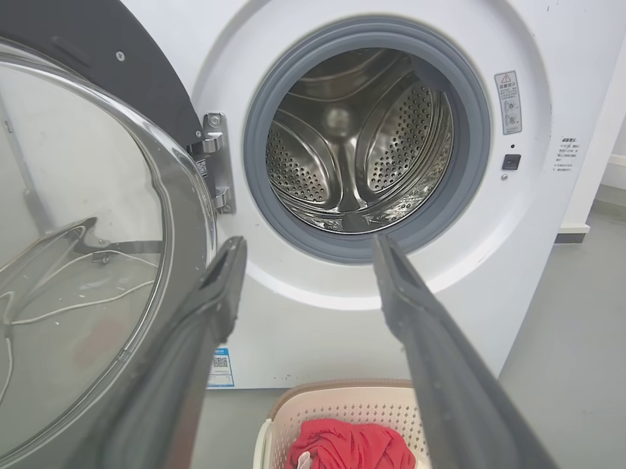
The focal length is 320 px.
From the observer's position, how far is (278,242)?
506 millimetres

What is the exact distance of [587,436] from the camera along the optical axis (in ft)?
1.880

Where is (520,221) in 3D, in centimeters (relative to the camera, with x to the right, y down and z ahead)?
(31.1, -2.0, 47.1)

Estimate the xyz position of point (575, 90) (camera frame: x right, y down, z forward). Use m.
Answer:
(0.334, -0.184, 0.383)

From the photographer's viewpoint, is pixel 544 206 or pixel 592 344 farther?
pixel 592 344

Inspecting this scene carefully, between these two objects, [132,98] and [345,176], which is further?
[345,176]

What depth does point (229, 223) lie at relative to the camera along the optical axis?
488 millimetres

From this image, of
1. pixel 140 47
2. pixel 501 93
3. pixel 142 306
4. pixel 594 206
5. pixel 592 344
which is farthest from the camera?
pixel 594 206

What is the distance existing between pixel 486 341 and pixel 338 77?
2.050ft

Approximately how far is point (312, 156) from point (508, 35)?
50.9 cm

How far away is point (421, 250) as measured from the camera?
515 mm

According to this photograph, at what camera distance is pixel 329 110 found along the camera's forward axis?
76.8cm

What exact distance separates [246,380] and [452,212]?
49.0 centimetres

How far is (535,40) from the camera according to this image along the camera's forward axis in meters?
0.358

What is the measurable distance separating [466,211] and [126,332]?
477 millimetres

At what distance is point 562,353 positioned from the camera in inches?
29.42

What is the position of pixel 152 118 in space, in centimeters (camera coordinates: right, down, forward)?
(-15.5, -11.3, 30.5)

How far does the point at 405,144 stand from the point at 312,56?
0.407m

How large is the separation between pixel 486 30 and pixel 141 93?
0.393 meters

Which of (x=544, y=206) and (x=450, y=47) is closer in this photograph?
(x=450, y=47)

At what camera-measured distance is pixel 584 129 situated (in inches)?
15.99

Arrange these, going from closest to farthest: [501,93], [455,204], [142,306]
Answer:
[142,306], [501,93], [455,204]

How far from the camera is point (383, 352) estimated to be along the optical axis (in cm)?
59.8
